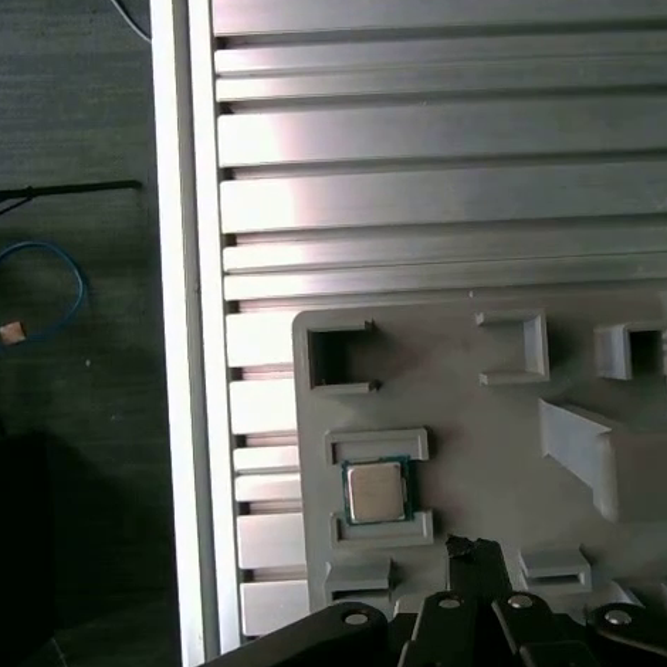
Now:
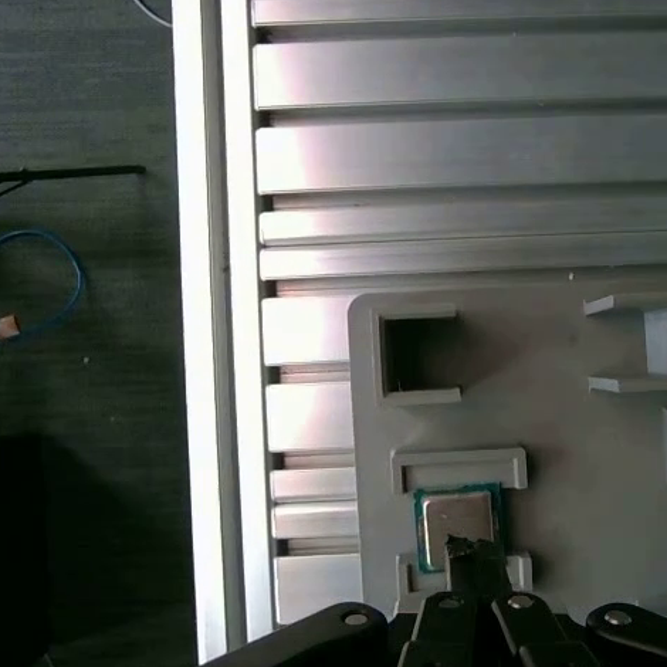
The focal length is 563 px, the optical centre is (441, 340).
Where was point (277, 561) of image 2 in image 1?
[239, 519]
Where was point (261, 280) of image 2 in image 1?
[225, 300]
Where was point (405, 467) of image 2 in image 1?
[334, 444]
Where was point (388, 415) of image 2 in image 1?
[322, 404]
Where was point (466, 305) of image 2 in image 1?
[382, 319]
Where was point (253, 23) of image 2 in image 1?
[217, 98]
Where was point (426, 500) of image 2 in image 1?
[350, 469]
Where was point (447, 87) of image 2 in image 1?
[370, 147]
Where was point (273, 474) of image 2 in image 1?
[236, 452]
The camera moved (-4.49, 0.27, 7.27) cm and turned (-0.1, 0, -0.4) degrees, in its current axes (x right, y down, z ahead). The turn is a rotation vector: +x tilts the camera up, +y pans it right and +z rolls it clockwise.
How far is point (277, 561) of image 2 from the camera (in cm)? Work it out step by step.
Same point in image 1: (239, 519)
Lens distortion: small
With the camera's turn undone = (239, 519) rotated by (0.1, 0, 0.4) degrees = (238, 517)
Parallax in y = 517 − 561 = -44 px
Pixels from centre = 517 − 340 = 177 px
Depth = (focal length × move down − pixels from centre × move ahead) ÷ parallax = (563 × 0.27 − 177 × 7.27) ÷ (-44) = (152.01 − 1286.79) ÷ (-44) = -1134.78 ÷ (-44) = 25.8 cm
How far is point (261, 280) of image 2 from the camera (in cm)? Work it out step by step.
Same point in image 1: (225, 300)
Lens distortion: small
With the camera's turn undone = (225, 300) rotated by (0.1, 0, 0.4) degrees = (225, 298)
Parallax in x = 225 − 261 = -36 px
Pixels from centre = 225 − 441 = -216 px
Depth = (focal length × move right − pixels from centre × move ahead) ÷ parallax = (563 × (-4.49) − (-216) × 7.27) ÷ (-36) = (-2527.87 − (-1570.32)) ÷ (-36) = -957.55 ÷ (-36) = 26.6 cm
